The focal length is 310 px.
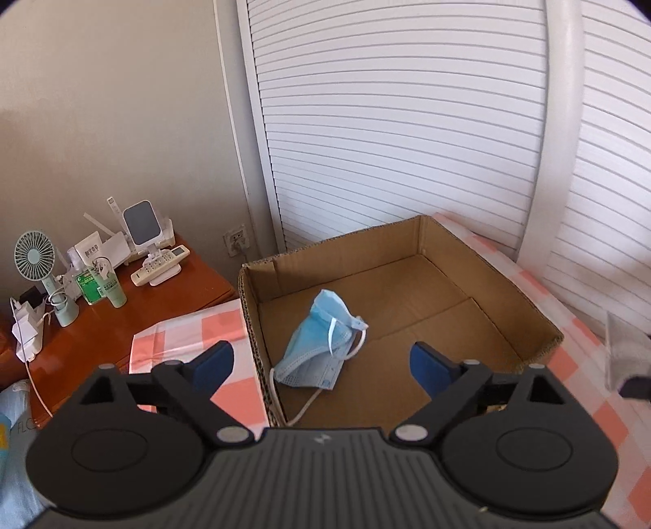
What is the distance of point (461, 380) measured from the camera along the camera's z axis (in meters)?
0.080

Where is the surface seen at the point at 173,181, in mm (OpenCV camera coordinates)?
(-406, -246, 732)

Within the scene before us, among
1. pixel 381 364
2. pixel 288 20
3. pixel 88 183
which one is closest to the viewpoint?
pixel 381 364

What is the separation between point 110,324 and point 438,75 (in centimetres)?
70.8

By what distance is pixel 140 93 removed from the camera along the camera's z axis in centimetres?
55.8

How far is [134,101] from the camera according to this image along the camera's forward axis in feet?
1.823

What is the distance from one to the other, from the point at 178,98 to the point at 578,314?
98.1 cm

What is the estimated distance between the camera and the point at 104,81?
475 millimetres

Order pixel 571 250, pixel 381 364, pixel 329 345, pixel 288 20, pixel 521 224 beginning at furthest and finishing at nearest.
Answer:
pixel 288 20 → pixel 521 224 → pixel 571 250 → pixel 381 364 → pixel 329 345

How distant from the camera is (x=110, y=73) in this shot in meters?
0.474

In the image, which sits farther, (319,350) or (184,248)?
(184,248)

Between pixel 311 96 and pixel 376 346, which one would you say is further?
pixel 311 96

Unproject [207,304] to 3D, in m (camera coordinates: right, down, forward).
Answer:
(-0.192, 0.056, 0.482)

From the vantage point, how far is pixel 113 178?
0.603 metres

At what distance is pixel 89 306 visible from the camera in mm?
499

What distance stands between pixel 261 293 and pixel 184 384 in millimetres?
286

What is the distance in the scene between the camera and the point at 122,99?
0.531m

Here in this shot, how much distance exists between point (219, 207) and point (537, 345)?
86.5cm

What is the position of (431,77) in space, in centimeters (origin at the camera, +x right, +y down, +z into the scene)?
(17.5, -30.9, 39.0)

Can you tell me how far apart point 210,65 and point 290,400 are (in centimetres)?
82.4

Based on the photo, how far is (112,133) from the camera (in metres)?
0.554

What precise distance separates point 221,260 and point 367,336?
75.4cm

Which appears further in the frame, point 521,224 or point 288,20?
point 288,20
